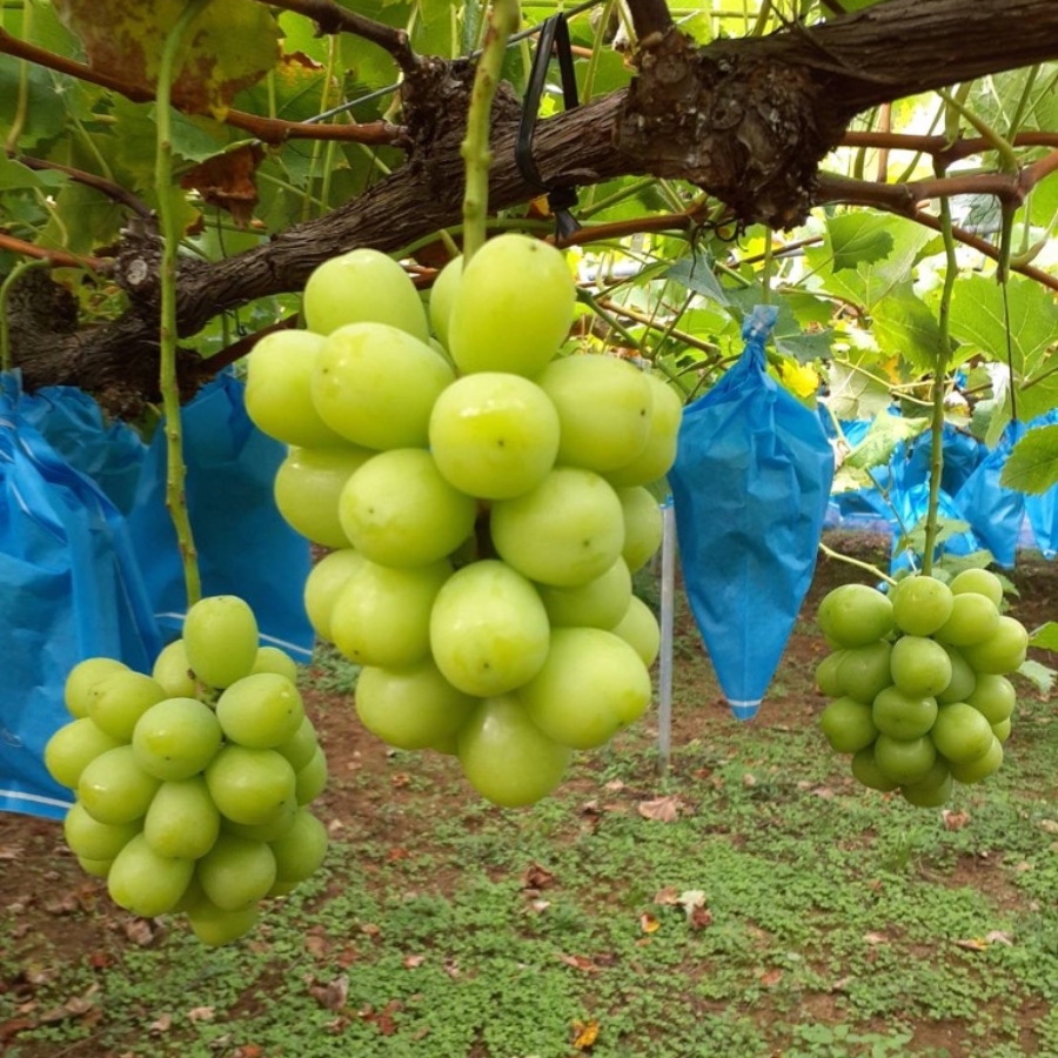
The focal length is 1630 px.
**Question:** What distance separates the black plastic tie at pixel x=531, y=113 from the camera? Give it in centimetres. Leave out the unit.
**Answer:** 92.7

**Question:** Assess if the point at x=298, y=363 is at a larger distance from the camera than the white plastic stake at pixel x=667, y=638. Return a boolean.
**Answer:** False

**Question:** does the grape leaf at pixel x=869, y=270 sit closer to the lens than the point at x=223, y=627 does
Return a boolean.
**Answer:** False

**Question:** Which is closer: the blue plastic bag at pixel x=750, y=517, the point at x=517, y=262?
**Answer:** point at x=517, y=262

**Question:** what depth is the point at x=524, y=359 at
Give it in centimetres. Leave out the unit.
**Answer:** 84.3

